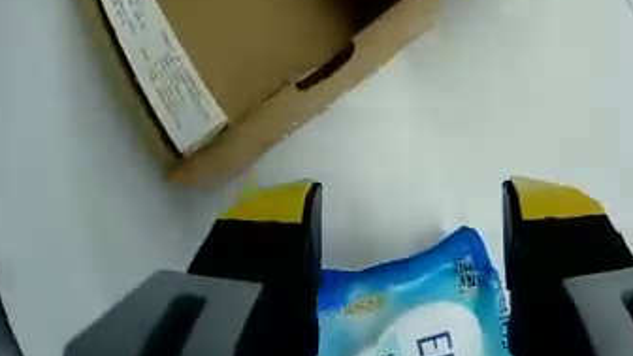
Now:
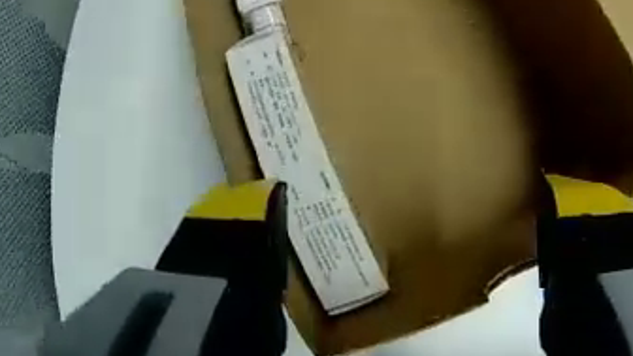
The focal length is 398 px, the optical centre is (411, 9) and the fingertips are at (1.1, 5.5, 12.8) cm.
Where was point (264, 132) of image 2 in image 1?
[119, 13]
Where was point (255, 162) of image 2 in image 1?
[113, 37]
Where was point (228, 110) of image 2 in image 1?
out of view
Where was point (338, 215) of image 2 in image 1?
[177, 62]
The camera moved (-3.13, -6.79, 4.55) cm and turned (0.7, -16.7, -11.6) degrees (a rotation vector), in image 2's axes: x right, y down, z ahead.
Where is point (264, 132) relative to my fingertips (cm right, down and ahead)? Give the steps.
In image 1: (119, 13)
Lens distortion: too large to triangulate
Depth ≈ 14.4 cm
Right of the camera ≈ -5.8 cm
Down from the camera ≈ 4.9 cm
Offset = (right, down, depth) − fingertips = (-5.8, 4.9, 14.4) − (1.1, 5.5, 12.8) = (-6.9, -0.6, 1.6) cm
Between the fingers? no
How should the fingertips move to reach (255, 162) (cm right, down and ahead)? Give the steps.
In image 1: (113, 37)
Lens distortion: too large to triangulate
Depth ≈ 13.9 cm
Right of the camera ≈ -6.1 cm
Down from the camera ≈ 6.0 cm
Offset = (right, down, depth) − fingertips = (-6.1, 6.0, 13.9) − (1.1, 5.5, 12.8) = (-7.2, 0.5, 1.1) cm
Between the fingers? no
